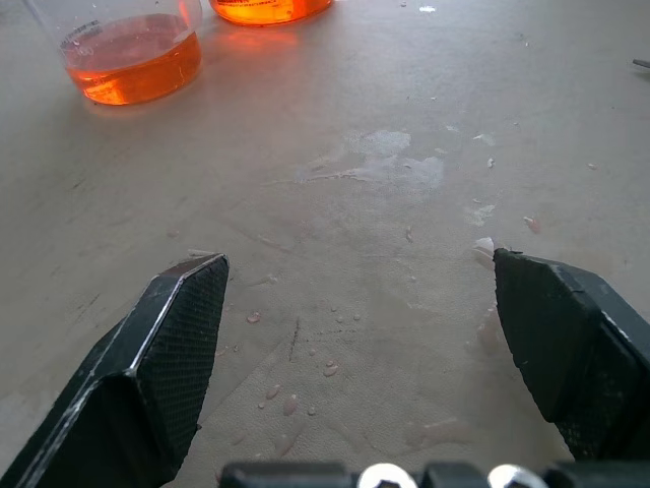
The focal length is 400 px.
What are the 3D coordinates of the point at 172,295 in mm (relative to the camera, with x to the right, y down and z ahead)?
(-26, 9, 72)

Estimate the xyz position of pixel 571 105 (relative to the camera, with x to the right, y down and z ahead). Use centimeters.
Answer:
(10.5, -5.9, 16.7)

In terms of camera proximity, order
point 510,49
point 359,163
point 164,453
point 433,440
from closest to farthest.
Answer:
point 164,453 < point 433,440 < point 359,163 < point 510,49

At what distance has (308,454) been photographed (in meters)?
0.090

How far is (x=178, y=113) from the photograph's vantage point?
7.48 inches

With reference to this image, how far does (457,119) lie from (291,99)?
75 millimetres

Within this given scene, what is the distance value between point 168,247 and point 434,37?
7.10 inches

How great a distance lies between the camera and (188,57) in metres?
0.201

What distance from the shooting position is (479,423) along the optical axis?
0.298 ft

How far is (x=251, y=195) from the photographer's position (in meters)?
0.146

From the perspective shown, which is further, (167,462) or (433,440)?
(433,440)

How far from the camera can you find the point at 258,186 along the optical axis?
0.149 m

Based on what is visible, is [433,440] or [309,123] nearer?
[433,440]

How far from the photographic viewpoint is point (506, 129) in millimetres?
160

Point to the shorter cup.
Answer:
(127,50)

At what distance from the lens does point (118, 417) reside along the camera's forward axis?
5.9 centimetres

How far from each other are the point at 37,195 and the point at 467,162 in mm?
165

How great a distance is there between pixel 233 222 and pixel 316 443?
7.6cm
